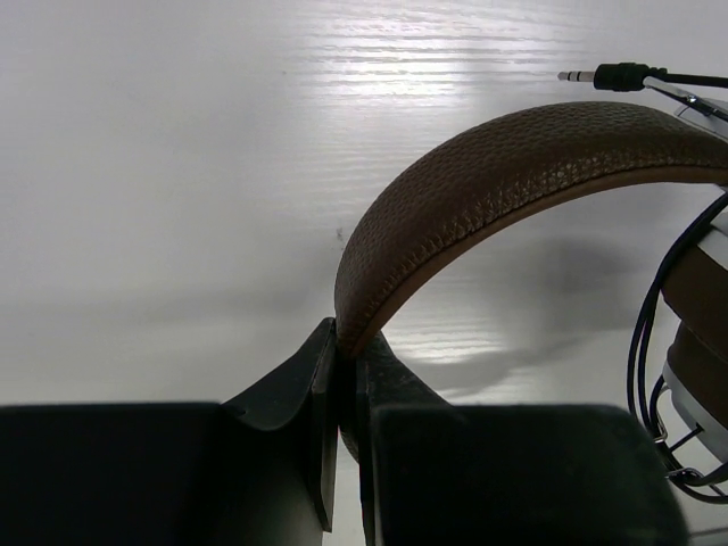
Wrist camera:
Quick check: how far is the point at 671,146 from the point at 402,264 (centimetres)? Somewhere around 5.9 cm.
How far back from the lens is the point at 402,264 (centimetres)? That's 9.6 cm.
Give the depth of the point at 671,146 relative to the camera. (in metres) The camera is 0.088 m from the point at 671,146.
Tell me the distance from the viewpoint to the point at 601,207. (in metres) It's about 0.218 m away.
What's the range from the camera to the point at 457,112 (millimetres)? The camera is 198 mm from the point at 457,112.
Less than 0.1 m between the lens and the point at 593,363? no
